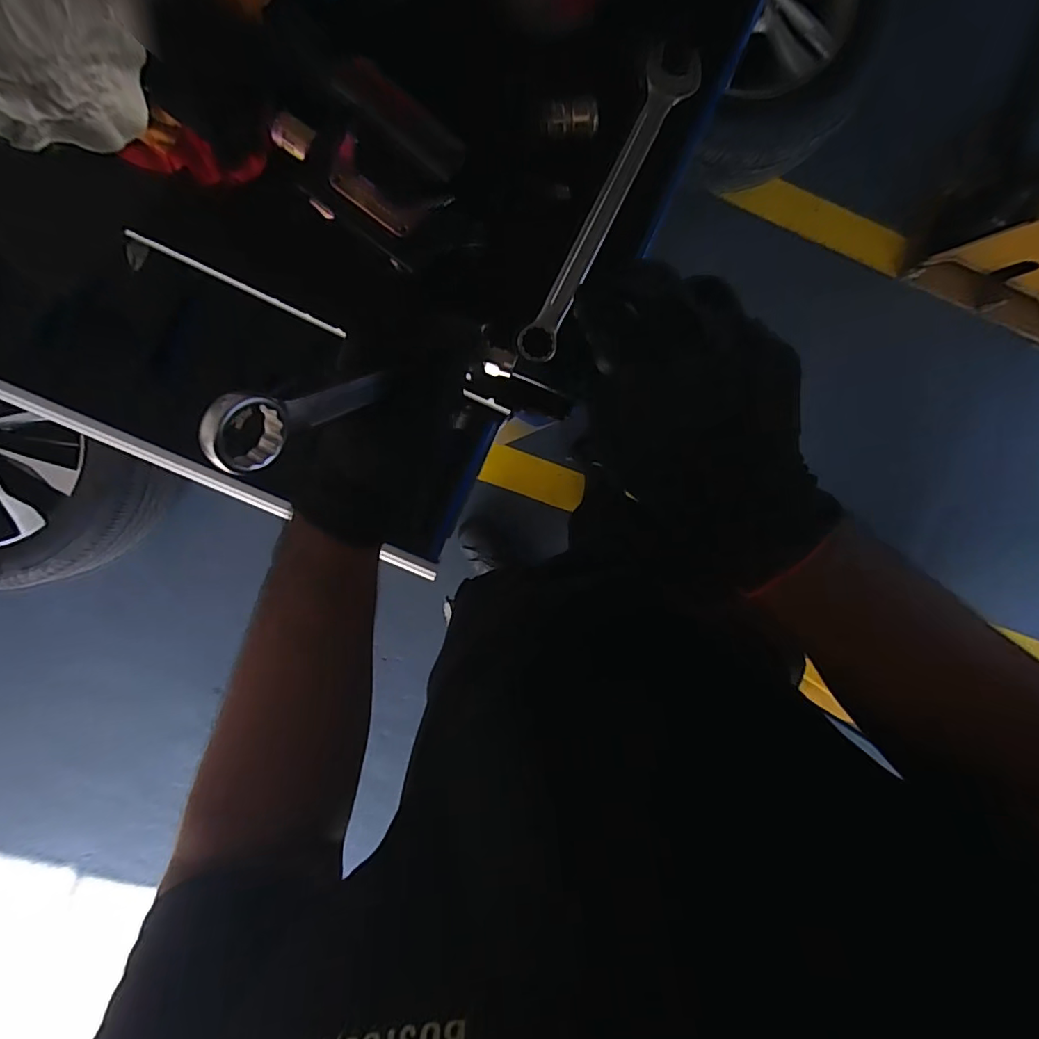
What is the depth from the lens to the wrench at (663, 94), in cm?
34.6
